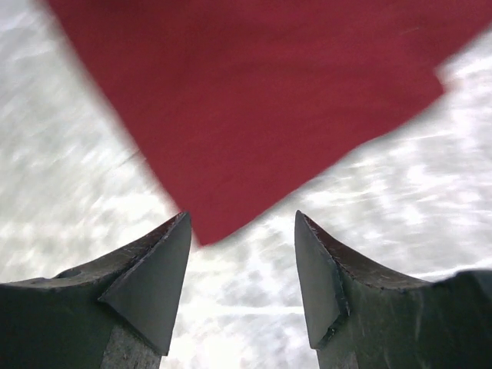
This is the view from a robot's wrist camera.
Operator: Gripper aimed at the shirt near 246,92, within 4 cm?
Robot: Yes
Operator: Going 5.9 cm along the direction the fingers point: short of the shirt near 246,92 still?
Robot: Yes
